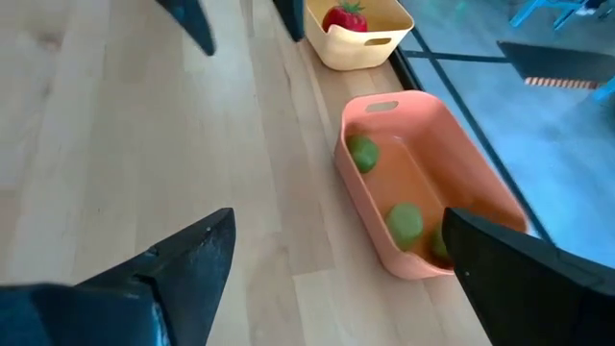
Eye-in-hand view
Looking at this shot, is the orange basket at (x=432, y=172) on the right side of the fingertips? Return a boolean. true
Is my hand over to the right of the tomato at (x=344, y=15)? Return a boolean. false
